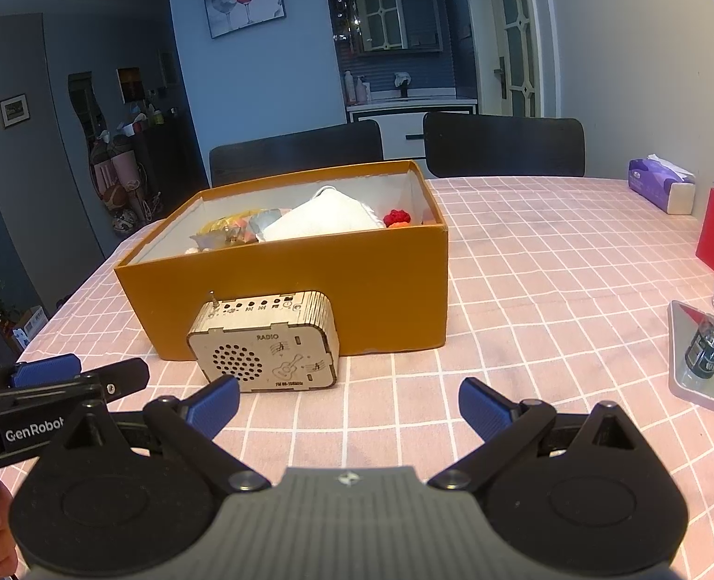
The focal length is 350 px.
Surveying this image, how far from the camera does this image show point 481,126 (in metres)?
0.713

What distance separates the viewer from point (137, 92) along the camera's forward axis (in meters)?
2.574

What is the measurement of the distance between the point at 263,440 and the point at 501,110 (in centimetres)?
204.1

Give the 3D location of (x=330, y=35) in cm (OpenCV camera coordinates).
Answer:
(-13.6, -136.7, 151.1)

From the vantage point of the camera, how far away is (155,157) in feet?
8.425

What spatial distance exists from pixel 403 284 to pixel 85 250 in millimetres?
2795

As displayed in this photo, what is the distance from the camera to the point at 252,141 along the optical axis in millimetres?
743

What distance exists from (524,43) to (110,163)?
307.7cm

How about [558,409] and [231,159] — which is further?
[231,159]

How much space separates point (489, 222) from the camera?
1.625 feet

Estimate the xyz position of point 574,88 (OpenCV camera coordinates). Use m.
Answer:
(0.705, -0.656, 0.830)

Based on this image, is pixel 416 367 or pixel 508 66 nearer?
pixel 416 367

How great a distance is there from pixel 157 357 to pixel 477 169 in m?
0.730

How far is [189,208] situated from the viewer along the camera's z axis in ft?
1.330

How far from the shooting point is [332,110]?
5.774 ft

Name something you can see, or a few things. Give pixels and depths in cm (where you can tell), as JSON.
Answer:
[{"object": "yellow snack bag", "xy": [226, 227], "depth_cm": 32.5}, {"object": "small bottle", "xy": [705, 351]}, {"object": "white folded cloth", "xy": [328, 220], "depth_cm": 35.2}, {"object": "small wooden radio", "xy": [268, 344], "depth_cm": 24.7}, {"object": "purple tissue pack", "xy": [661, 185]}, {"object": "red box", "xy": [712, 236]}]

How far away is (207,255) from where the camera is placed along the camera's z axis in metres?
0.249

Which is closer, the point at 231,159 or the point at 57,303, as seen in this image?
the point at 231,159
